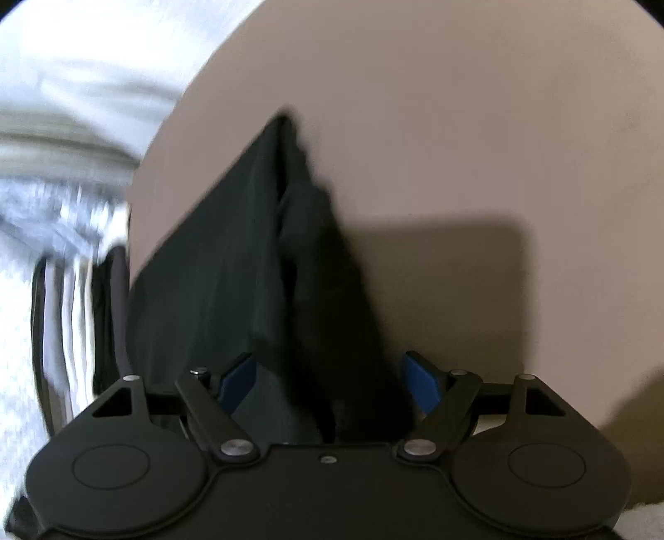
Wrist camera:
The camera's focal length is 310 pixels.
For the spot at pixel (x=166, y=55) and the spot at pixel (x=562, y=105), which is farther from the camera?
the spot at pixel (x=166, y=55)
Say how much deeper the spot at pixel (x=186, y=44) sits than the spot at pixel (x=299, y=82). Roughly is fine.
The spot at pixel (x=186, y=44) sits 25cm further back.
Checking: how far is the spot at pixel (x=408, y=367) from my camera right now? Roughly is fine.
Estimated at 12cm.
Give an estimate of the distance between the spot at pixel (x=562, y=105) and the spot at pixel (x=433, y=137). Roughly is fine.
My estimate is 7cm.
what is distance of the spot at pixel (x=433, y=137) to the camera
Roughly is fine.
Roughly 15cm from the viewpoint.
